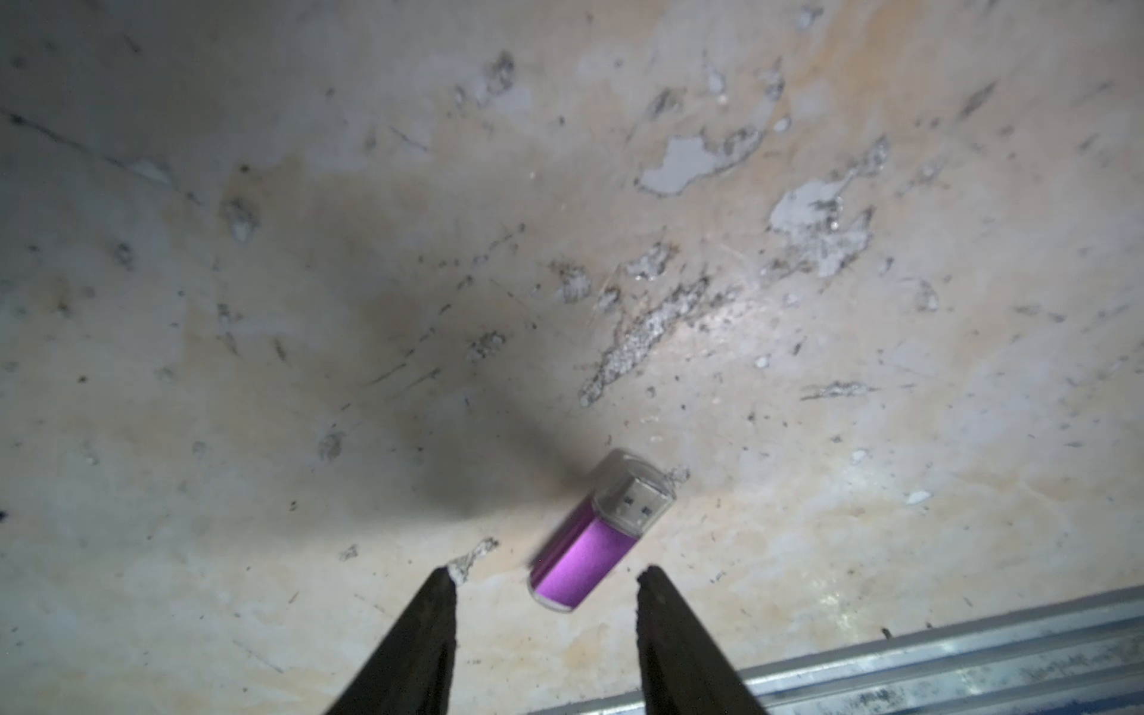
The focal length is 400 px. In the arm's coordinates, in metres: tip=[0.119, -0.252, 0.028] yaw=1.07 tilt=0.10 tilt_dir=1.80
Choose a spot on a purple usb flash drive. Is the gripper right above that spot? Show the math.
Purple usb flash drive: at (614, 517)
Spot straight below the gripper: (557, 520)
Gap right in the picture ≈ 0.015 m
Gap up in the picture ≈ 0.005 m
Picture right, in the arm's axes = (cos(yaw), sin(yaw)) = (cos(1.07), sin(1.07)) = (0.480, 0.877)
Picture up, in the arm's axes = (-sin(yaw), cos(yaw)) = (-0.877, 0.480)
Move = gap right × picture right + gap up × picture up = 0.015 × (0.480, 0.877) + 0.005 × (-0.877, 0.480) = (0.003, 0.016) m
Target = tip + move = (0.119, -0.252) + (0.003, 0.016) = (0.122, -0.236) m
Length of the move = √(0.003² + 0.016²) = 0.016 m
Lined up (within 0.02 m)? 0.016 < 0.02, so yes
